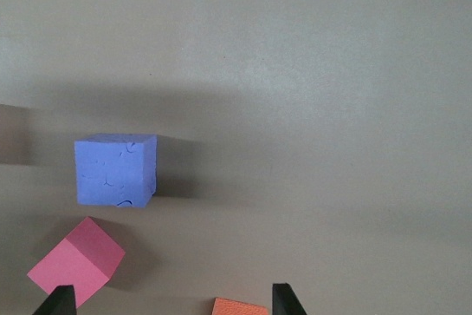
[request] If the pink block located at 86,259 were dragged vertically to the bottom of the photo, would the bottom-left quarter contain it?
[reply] Yes
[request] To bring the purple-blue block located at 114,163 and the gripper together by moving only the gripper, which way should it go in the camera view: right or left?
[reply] Left
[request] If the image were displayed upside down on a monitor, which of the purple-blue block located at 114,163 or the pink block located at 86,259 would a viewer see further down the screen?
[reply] The purple-blue block
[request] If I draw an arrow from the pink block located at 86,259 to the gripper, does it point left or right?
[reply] Right
